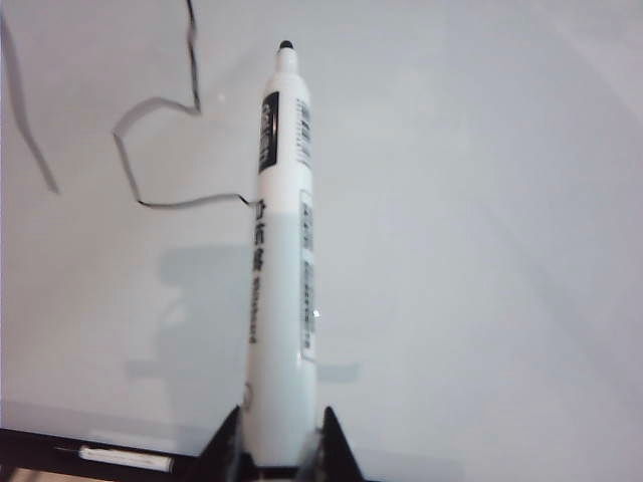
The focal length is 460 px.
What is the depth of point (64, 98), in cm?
57.3
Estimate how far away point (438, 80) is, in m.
0.579
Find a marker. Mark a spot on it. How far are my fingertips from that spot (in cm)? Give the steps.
Where the fingertips would meet: pixel (284, 417), depth ≈ 9.6 cm
Marker: pixel (277, 416), depth ≈ 8.8 cm
Forward = object depth − fingertip depth = 8.8 − 9.6 = -0.8 cm
Right of the fingertips ≈ -0.1 cm
Down from the fingertips ≈ -0.3 cm
Straight-line distance = √(forward² + right² + down²) = √((-0.8)² + (-0.1)² + (-0.3)²) = 0.9 cm
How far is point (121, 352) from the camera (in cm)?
46.7
